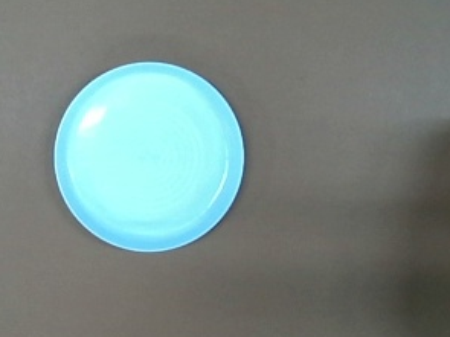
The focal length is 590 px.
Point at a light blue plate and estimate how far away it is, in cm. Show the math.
Location: (148, 141)
Edges: (55, 157), (243, 157)
Apparent size = 243 - 55 = 188 px
True size: about 18.4 cm
Depth = focal length * true size / apparent size = 590 * 18.4 / 188 = 57.7 cm
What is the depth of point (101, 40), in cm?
58.8
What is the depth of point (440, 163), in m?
0.599
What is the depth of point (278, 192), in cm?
60.1
